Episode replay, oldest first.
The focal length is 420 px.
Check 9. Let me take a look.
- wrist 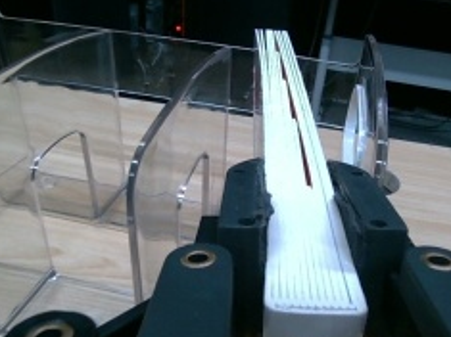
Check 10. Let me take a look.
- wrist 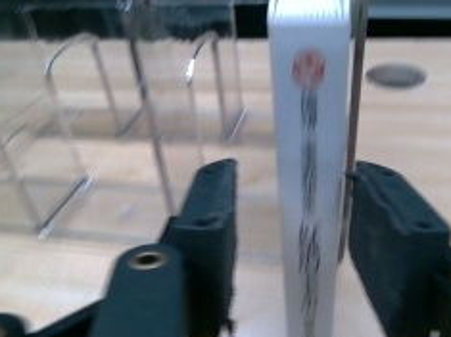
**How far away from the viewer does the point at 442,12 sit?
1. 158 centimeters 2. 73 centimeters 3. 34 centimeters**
1.

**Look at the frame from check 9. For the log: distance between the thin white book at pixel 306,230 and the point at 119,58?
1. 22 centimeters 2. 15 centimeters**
1.

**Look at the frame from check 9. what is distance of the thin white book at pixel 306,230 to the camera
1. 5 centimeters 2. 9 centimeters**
2.

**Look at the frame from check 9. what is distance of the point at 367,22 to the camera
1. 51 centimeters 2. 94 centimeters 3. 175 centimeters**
3.

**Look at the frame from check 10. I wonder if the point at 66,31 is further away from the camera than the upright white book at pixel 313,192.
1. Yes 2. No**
1.

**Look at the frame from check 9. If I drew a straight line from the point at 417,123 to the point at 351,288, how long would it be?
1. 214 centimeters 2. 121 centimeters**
1.

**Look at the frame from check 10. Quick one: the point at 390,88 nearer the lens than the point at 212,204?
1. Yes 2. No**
2.

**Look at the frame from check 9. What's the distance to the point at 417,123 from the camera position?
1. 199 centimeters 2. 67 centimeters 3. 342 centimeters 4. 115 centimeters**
1.

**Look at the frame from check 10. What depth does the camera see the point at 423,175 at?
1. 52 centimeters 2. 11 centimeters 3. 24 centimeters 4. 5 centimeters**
3.

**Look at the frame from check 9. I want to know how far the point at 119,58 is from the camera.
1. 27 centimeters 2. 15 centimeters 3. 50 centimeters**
1.

